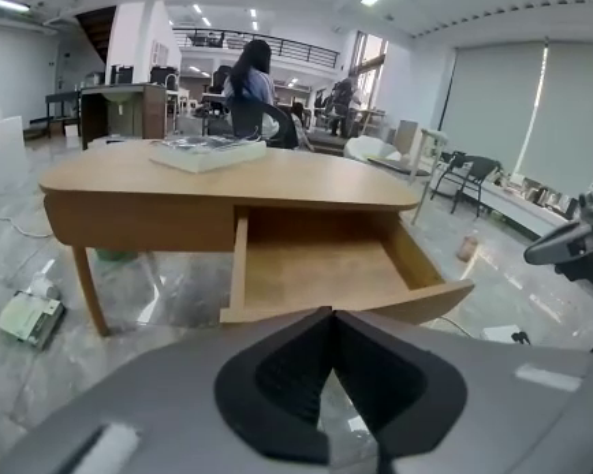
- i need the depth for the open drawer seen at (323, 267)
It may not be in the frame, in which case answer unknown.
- 0.39 m
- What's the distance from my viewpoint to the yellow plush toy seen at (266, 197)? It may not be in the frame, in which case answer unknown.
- unknown
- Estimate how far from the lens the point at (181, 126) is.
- 3.68 m
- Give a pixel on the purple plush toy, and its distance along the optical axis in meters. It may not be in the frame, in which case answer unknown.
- unknown
